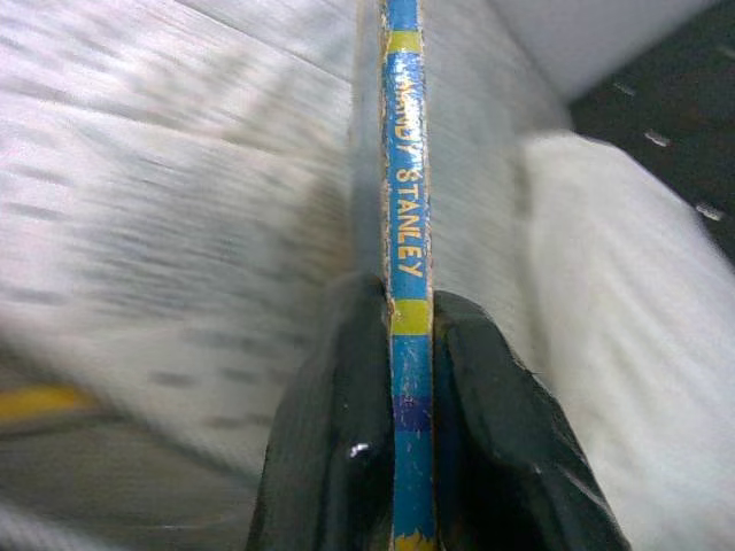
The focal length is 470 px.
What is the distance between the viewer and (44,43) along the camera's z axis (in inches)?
7.30

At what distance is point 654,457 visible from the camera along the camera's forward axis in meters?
0.33

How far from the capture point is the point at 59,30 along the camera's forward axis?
193 millimetres

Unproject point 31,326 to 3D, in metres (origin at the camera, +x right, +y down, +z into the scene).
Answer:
(-0.105, 0.016, 0.143)

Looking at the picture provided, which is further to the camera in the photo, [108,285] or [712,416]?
[712,416]

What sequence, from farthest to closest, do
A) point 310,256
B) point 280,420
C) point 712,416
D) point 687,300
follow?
point 687,300 → point 712,416 → point 310,256 → point 280,420

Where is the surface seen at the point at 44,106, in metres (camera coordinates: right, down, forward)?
(-0.123, -0.063, 0.174)

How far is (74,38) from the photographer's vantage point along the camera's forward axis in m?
0.20

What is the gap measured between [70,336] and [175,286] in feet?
0.13

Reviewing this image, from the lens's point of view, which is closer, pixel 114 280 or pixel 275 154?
pixel 114 280

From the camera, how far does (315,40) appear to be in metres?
0.36

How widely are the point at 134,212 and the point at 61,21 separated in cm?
9.2

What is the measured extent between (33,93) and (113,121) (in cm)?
2.7

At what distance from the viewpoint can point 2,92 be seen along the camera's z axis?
16.5 cm

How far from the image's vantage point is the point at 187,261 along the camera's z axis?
189 millimetres

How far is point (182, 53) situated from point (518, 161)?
1.726 feet

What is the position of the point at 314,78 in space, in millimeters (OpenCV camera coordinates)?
(-42, -139, 330)

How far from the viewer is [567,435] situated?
0.06 meters

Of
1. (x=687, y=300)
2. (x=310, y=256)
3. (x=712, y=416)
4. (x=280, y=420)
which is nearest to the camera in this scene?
(x=280, y=420)

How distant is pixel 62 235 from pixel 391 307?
135mm

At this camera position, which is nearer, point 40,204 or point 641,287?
point 40,204

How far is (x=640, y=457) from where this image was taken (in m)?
0.33
